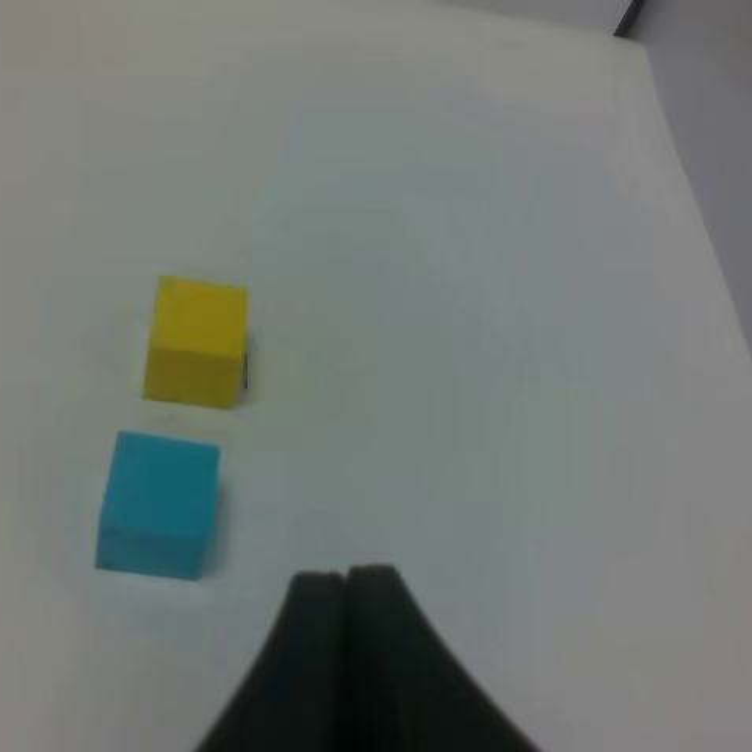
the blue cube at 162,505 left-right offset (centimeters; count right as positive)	-4.9
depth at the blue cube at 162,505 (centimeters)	35.1
